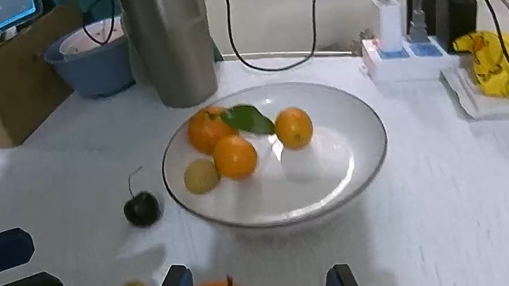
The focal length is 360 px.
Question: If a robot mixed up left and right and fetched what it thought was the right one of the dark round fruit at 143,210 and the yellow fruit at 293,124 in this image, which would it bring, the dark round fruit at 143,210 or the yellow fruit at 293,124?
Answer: the dark round fruit

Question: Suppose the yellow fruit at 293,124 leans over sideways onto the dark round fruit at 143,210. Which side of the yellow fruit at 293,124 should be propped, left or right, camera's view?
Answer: left

